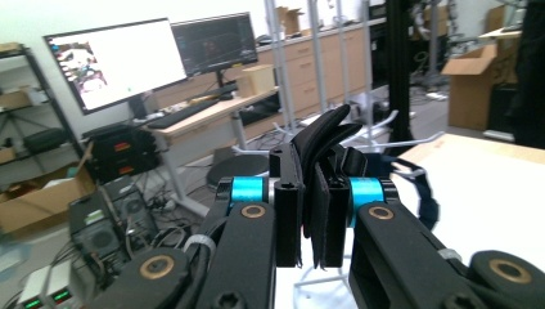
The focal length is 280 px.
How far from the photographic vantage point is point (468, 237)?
408 millimetres

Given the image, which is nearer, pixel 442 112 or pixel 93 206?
pixel 93 206

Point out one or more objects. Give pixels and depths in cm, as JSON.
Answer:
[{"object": "black strap", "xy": [320, 138], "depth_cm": 10.8}]

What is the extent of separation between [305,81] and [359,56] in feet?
2.737

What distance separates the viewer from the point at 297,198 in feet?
0.277

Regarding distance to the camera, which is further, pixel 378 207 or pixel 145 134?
pixel 145 134

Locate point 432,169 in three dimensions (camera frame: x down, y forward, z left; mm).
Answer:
(32, 586, -338)

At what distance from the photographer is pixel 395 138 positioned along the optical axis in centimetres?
147.6

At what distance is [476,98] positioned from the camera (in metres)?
1.941

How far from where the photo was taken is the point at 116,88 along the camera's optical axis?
1.414m

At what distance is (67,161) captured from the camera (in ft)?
7.969

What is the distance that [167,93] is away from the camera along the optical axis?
7.571ft

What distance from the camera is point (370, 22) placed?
3.274 meters

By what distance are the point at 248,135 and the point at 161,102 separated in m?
0.879

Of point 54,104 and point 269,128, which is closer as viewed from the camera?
point 54,104

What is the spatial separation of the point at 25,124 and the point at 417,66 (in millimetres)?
4062

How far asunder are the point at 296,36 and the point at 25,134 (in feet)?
8.736

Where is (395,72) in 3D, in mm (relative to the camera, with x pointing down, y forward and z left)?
(-404, 1377, -607)
